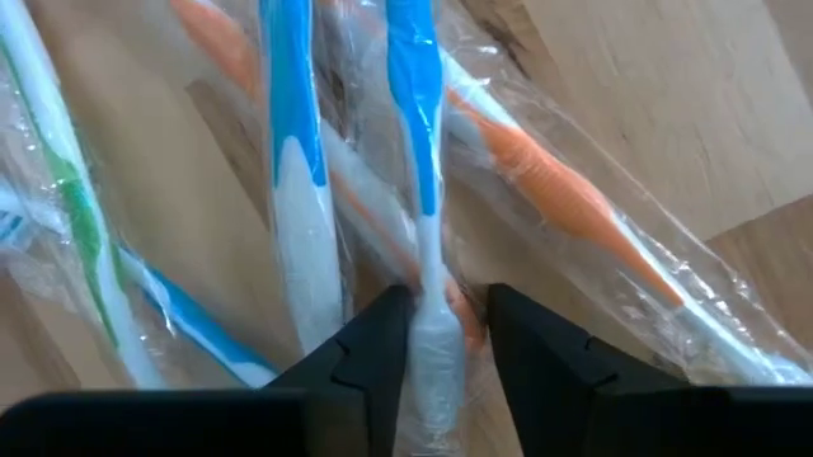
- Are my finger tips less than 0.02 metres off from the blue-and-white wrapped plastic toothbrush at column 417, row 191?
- No
